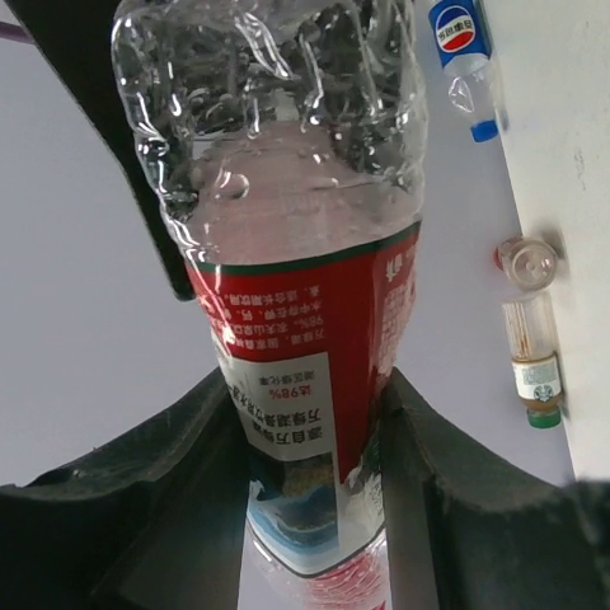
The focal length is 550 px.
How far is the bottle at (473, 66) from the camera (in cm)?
62.9
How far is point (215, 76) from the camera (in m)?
0.08
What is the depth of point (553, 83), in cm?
51.5
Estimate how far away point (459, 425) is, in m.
0.74
